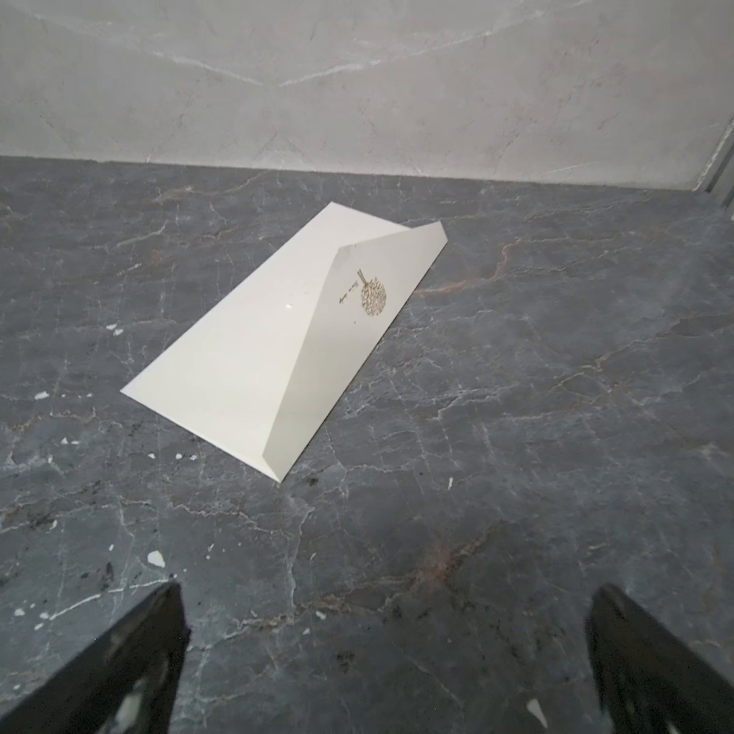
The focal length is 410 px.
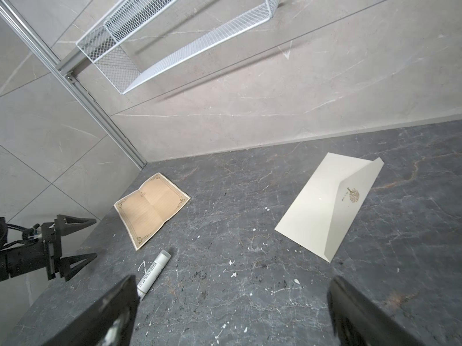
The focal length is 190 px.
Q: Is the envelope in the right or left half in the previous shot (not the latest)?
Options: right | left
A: left
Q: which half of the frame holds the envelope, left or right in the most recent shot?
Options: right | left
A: right
